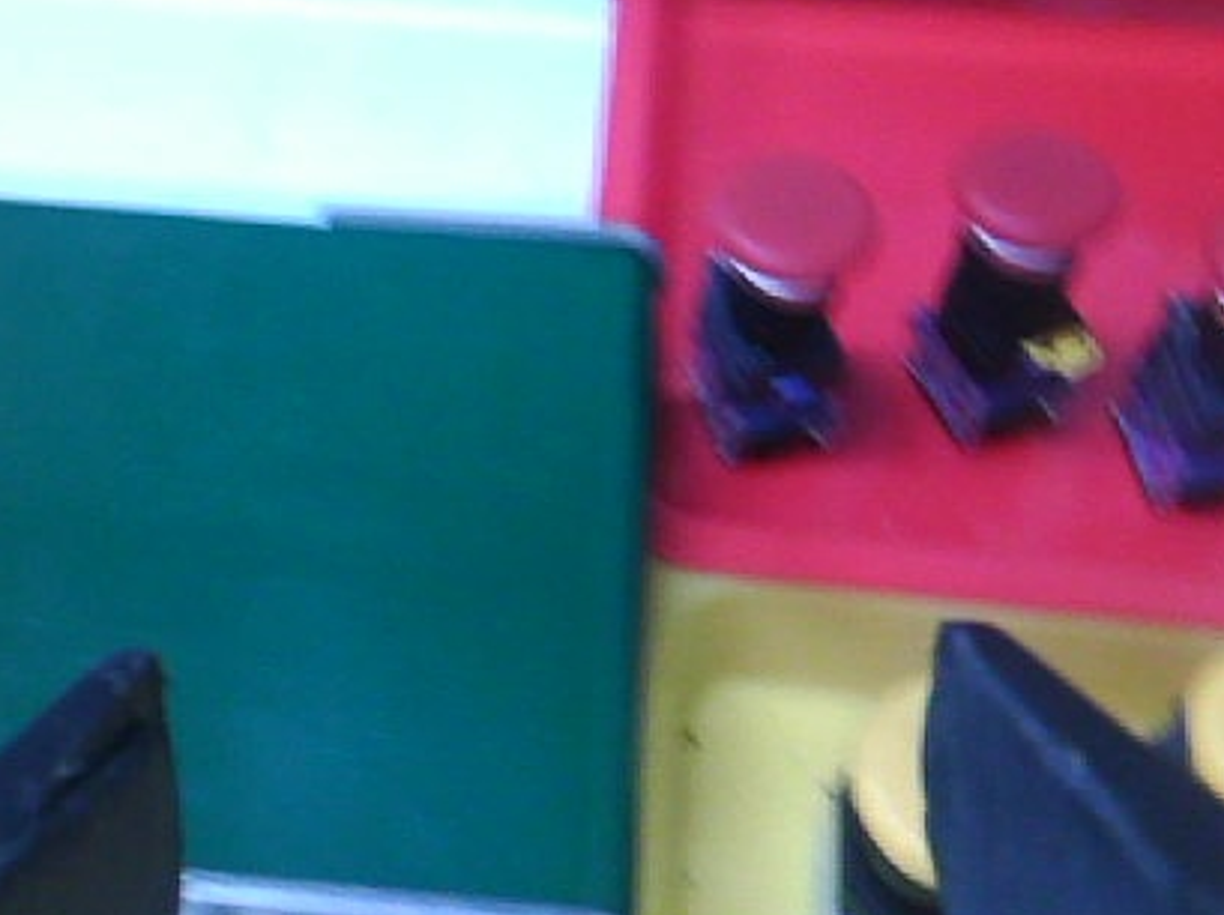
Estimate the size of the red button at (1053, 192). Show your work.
Actual size ≈ 3.5 cm
Edge pixels: (959, 192), (1117, 192)
Size in the image = 1117 - 959 = 158 px
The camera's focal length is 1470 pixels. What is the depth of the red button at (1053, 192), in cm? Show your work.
Depth = focal length * actual size / size in the image = 1470 * 3.5 / 158 = 32.6 cm
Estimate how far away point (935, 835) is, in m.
0.113
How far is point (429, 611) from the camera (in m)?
0.284
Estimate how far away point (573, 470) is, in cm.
30.4
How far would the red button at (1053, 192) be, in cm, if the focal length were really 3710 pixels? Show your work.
Depth = focal length * actual size / size in the image = 3710 * 3.5 / 158 = 82.2 cm
